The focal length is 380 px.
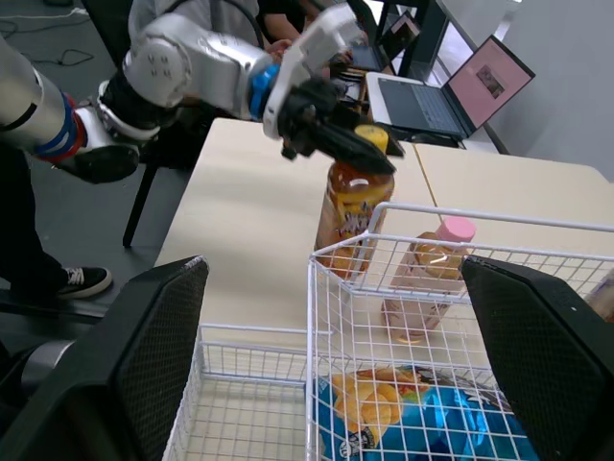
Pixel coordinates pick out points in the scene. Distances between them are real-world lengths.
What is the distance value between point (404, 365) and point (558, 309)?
0.279 metres

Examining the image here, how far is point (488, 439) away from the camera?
245mm

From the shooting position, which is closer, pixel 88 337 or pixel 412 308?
pixel 88 337

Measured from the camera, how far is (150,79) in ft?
1.102

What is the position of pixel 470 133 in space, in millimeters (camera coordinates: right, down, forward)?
(456, -277, 1047)

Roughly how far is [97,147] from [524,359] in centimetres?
41.3

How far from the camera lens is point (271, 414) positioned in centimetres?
33.5

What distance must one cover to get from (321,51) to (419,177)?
16.41 inches

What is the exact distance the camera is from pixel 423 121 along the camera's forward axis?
1.068 metres

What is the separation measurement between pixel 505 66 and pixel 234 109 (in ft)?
3.176

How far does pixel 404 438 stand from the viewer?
0.235m

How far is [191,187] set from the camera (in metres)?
0.546

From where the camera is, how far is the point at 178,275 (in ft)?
0.271

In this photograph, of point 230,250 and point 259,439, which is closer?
point 259,439

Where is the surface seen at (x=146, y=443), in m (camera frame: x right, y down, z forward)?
(-0.029, 0.037, 0.066)

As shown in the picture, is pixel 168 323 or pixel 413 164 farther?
pixel 413 164

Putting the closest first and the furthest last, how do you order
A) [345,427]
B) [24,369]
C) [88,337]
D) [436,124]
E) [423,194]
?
1. [88,337]
2. [345,427]
3. [24,369]
4. [423,194]
5. [436,124]

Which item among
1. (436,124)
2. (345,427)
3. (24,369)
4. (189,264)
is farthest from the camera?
(436,124)

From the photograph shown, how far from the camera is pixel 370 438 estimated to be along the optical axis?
235 millimetres

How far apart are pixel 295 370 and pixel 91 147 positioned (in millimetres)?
303

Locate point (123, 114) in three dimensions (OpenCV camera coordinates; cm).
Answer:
(-18.2, -11.6, 36.6)

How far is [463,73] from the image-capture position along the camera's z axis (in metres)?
1.157

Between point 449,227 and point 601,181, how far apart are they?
1.953 ft
